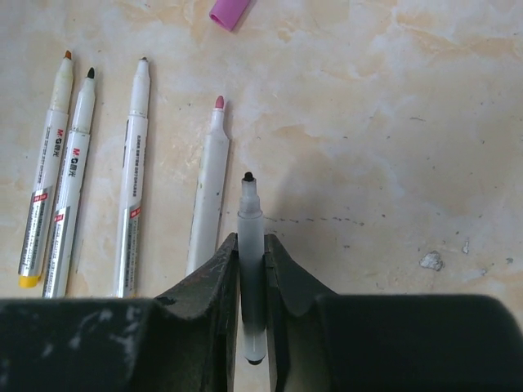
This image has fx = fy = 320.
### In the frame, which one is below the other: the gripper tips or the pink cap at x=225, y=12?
The gripper tips.

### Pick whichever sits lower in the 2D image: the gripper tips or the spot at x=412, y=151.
The gripper tips.

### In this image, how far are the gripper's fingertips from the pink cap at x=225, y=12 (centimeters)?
10.7 centimeters.

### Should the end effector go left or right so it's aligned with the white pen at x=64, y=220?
Left.

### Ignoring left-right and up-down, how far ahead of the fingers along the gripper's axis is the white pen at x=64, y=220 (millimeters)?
20 millimeters.

